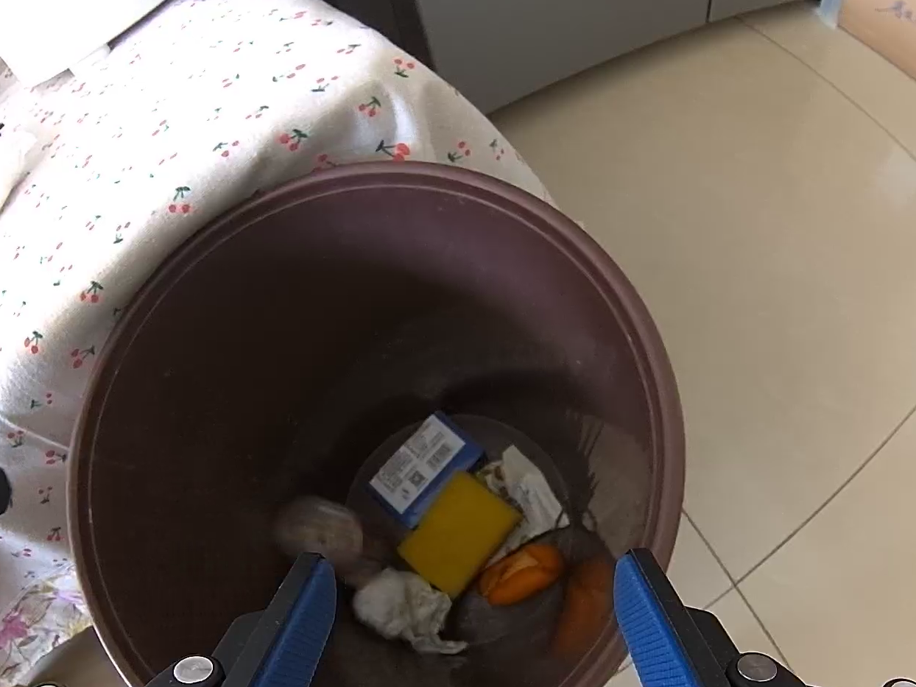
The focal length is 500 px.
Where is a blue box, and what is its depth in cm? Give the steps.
Pixel: (423, 469)
Edge pixels: (386, 507), (460, 431)
Apparent size = √((460 − 386)² + (507 − 431)²) = 106 px
Actual size ≈ 8.5 cm
Depth = focal length × actual size / apparent size = 500 × 8.5 / 106 = 40.1 cm
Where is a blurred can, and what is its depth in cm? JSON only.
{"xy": [318, 527], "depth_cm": 32.3}
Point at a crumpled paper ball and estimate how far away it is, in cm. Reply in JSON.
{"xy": [401, 604], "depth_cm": 32.5}
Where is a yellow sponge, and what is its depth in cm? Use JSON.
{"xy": [459, 531], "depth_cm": 36.7}
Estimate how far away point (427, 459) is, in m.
0.391
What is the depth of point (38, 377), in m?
0.178
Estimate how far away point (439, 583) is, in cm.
35.9
